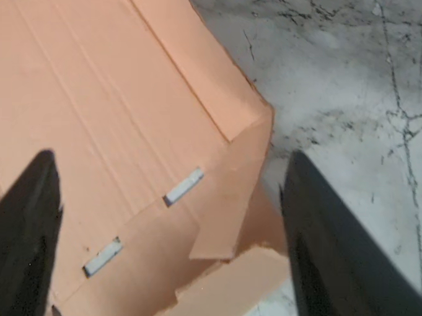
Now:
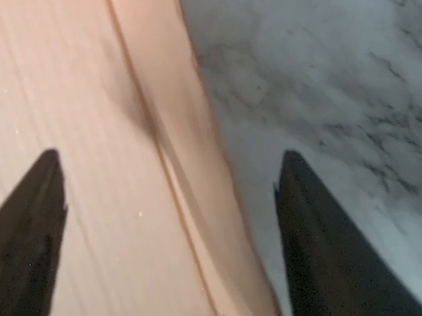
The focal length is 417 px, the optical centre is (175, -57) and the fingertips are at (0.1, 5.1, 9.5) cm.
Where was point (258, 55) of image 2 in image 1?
out of view
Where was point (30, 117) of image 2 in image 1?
[89, 68]
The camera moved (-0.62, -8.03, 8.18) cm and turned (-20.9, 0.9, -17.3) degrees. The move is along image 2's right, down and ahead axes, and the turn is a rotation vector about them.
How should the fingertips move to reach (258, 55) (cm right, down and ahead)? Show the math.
In image 1: out of view, so can't triangulate
Estimated depth ≈ 11.2 cm
Right of the camera ≈ 2.3 cm
Down from the camera ≈ 2.8 cm
From the fingertips = (right, down, depth) − fingertips = (2.3, 2.8, 11.2) − (0.1, 5.1, 9.5) = (2.2, -2.3, 1.7) cm
Between the fingers? no
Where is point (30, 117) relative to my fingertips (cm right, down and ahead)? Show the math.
In image 1: (89, 68)
Lens distortion: small
Corrected for the turn = (89, 68) rotated by (20.9, -0.9, 17.3) degrees = (75, -116)
Disparity in y = -116 − 117 = -233 px
Pixels from centre = -116 − (-57) = -59 px
Depth = (focal length × move down − pixels from centre × move ahead) / disparity = (417 × (-8.03) − (-59) × 8.18) / (-233) = (-3348.51 − (-482.62)) / (-233) = -2865.89 / (-233) = 12.3 cm
Right of the camera ≈ -4.3 cm
Down from the camera ≈ 4.8 cm
From the fingertips = (right, down, depth) − fingertips = (-4.3, 4.8, 12.3) − (0.1, 5.1, 9.5) = (-4.4, -0.3, 2.8) cm
Between the fingers? no
